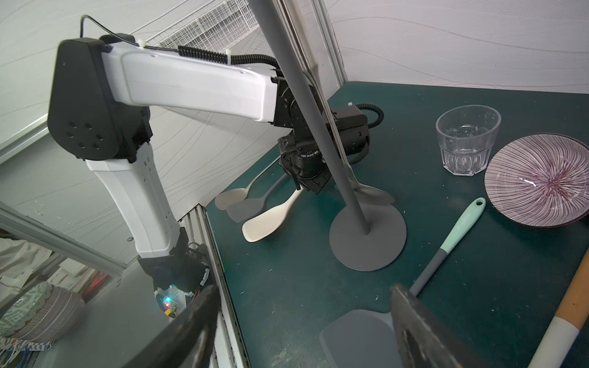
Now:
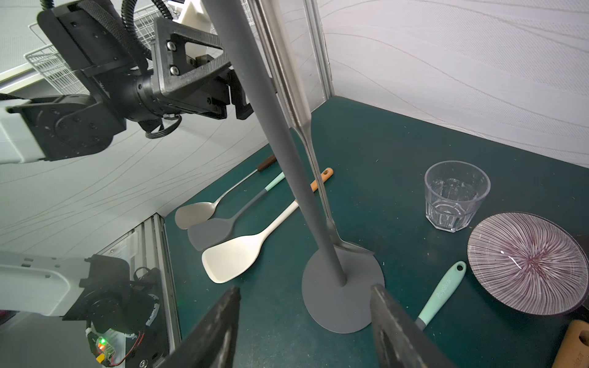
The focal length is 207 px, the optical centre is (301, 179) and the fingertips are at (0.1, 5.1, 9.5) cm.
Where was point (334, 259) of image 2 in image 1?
[358, 213]
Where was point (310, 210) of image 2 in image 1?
[327, 150]
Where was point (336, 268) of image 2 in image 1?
[360, 220]
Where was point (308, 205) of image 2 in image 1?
[324, 143]
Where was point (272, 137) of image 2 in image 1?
[289, 75]
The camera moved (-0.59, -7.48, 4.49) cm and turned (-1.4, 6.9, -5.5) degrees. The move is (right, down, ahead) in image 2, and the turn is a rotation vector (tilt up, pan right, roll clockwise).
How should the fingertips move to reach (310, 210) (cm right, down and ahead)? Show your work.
In image 1: (327, 150)
Lens distortion: small
Without the rotation = (327, 150) rotated by (1.4, -6.9, 5.5) degrees = (305, 147)
Disparity in y = 147 - 210 = -63 px
Pixels from centre = 147 - 179 = -32 px
Depth = (focal length · move down - pixels from centre · move ahead) / disparity = (207 · (-7.48) - (-32) · 4.49) / (-63) = (-1548.36 - (-143.68)) / (-63) = -1404.68 / (-63) = 22.3 cm
Right of the camera ≈ 1.0 cm
Down from the camera ≈ 3.1 cm
Offset = (right, down, depth) - fingertips = (1.0, 3.1, 22.3) - (0.1, 5.1, 9.5) = (0.9, -2.0, 12.8) cm
Would the fingertips close on that exact spot? no
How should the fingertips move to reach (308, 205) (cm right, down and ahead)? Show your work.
In image 1: (324, 143)
Lens distortion: small, but non-square pixels can throw off triangulation
Depth ≈ 21.1 cm
Right of the camera ≈ 0.7 cm
Down from the camera ≈ 2.4 cm
Offset = (right, down, depth) - fingertips = (0.7, 2.4, 21.1) - (0.1, 5.1, 9.5) = (0.6, -2.7, 11.6) cm
Would the fingertips close on that exact spot? no
